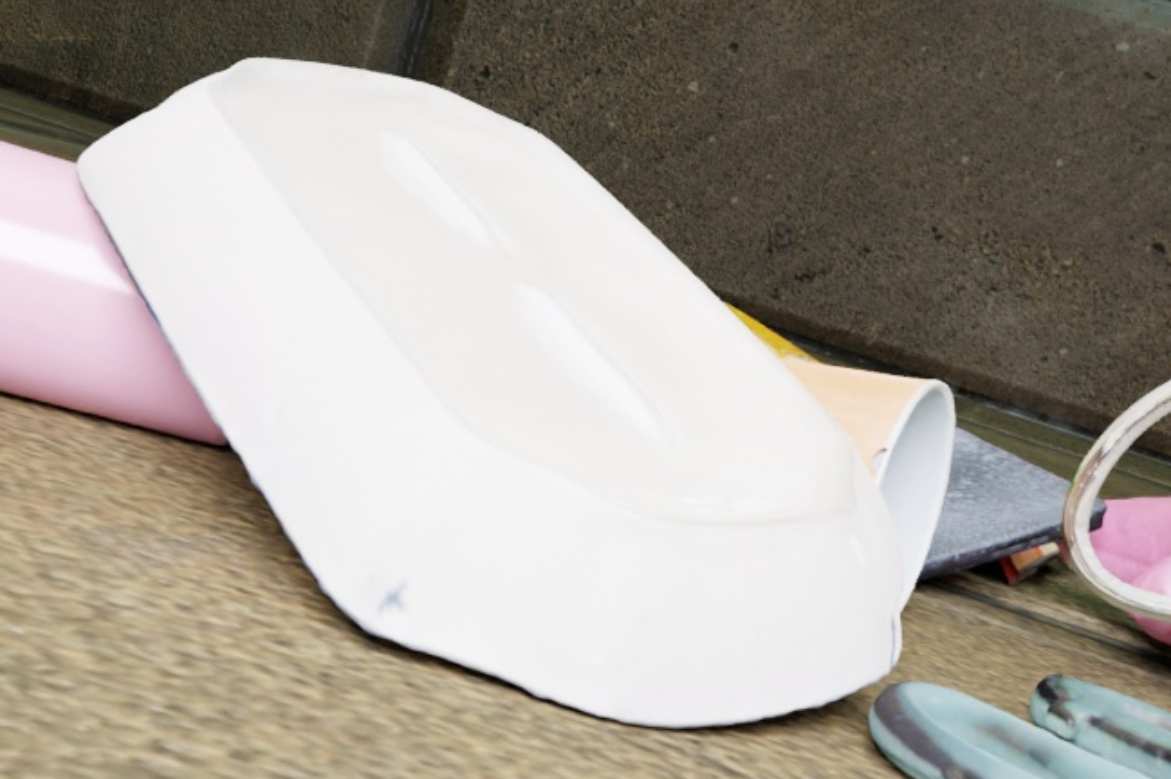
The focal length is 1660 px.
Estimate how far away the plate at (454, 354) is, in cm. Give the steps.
Edges: (167, 98), (814, 709)
Actual size ≈ 22.4 cm
Size in pixels = √((814 - 167)² + (709 - 98)²) = 890 px
Distance = focal length × actual size / size in pixels = 1660 × 22.4 / 890 = 41.8 cm
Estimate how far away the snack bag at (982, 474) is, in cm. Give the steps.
Edges: (732, 309), (1069, 485)
Actual size ≈ 17.9 cm
Size in pixels = √((1069 - 732)² + (485 - 309)²) = 380 px
Distance = focal length × actual size / size in pixels = 1660 × 17.9 / 380 = 78.2 cm
